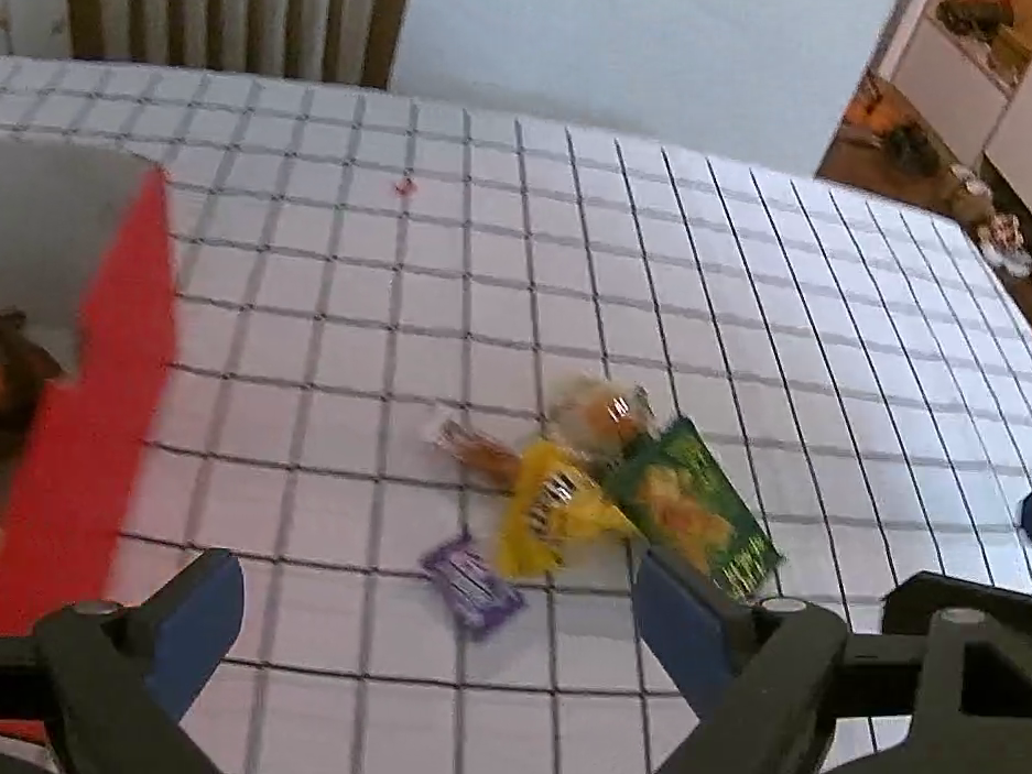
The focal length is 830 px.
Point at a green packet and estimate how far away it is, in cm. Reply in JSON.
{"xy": [698, 503], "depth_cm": 33.4}
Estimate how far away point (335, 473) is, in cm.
35.8
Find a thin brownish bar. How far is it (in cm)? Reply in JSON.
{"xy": [478, 448], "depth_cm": 36.6}
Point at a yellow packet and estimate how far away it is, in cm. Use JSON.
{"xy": [550, 509], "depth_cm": 32.7}
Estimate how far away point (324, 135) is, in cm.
52.8
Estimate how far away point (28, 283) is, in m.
0.358
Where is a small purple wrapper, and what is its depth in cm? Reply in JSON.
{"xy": [473, 586], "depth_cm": 32.2}
